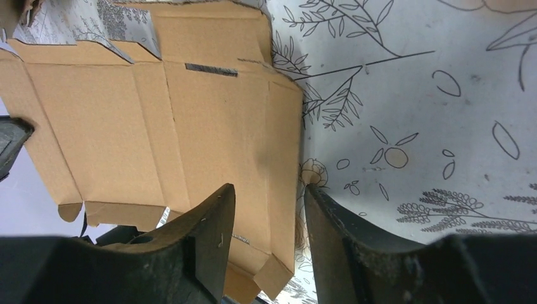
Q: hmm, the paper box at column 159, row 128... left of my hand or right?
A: left
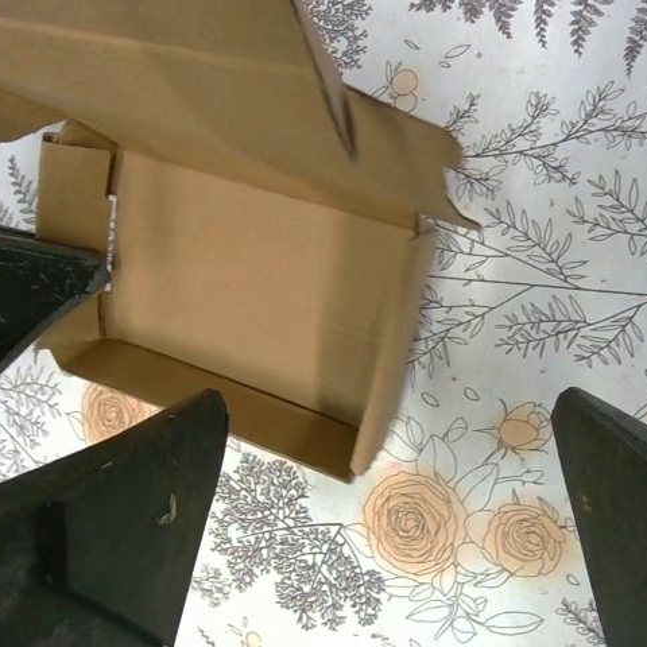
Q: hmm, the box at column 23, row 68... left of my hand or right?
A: left
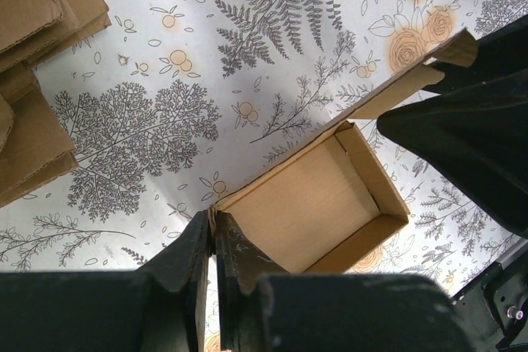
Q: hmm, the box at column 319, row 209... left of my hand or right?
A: right
